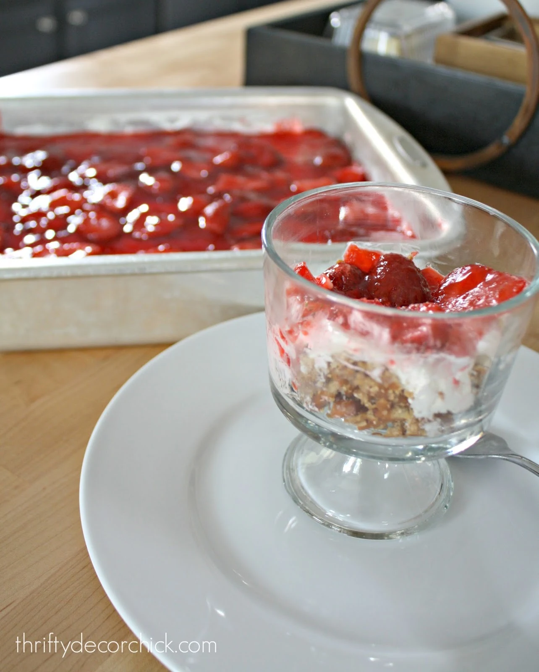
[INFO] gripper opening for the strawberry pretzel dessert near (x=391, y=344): 3.1 inches
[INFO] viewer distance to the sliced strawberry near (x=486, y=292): 14.2 inches
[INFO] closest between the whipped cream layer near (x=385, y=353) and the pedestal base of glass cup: The whipped cream layer
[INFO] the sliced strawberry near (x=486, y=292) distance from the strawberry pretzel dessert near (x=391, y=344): 1.9 inches
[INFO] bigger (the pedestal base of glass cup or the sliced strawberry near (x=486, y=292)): The pedestal base of glass cup
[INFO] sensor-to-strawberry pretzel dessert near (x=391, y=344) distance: 13.2 inches
